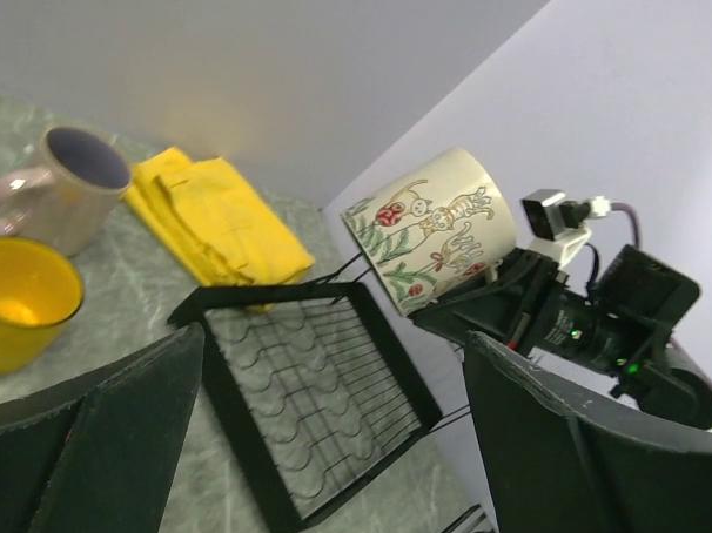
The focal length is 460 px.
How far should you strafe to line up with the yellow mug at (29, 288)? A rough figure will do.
Just about 0.29 meters left.
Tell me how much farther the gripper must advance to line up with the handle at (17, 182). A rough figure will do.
0.24 meters ahead.
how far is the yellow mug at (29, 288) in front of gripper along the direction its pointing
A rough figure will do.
Still 0.17 meters.
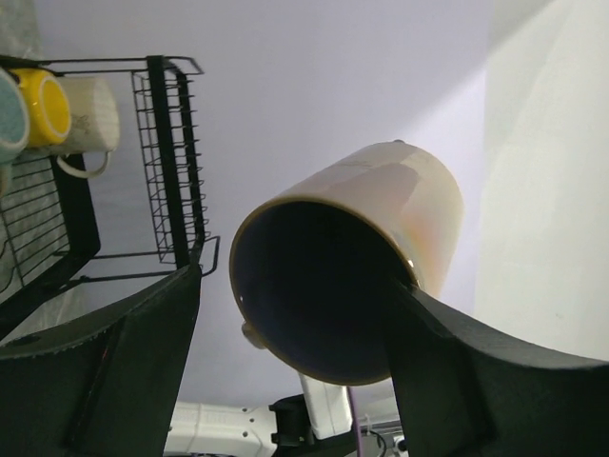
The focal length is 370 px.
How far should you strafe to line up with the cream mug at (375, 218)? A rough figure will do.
Just about 0.03 meters right.
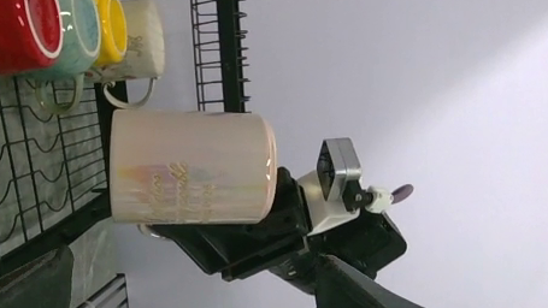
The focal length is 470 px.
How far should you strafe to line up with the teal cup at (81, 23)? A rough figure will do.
Just about 0.12 meters left.
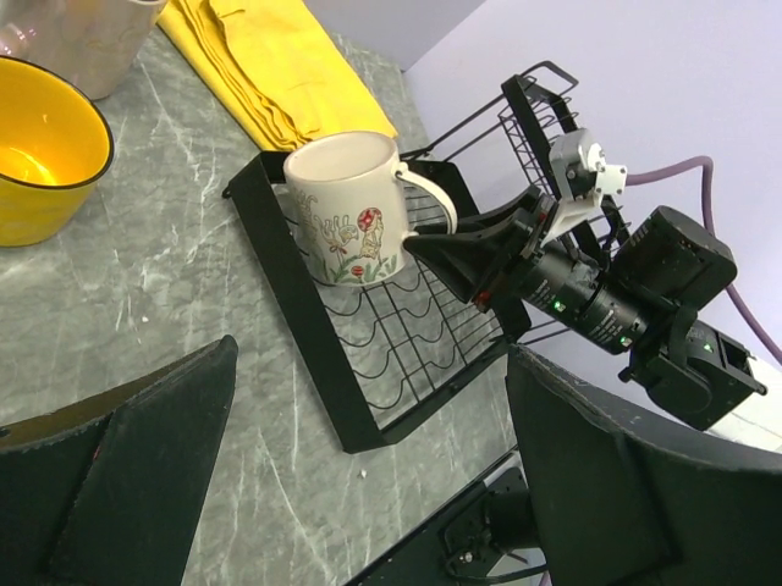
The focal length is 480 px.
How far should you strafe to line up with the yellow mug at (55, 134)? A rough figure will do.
Just about 0.22 meters left.
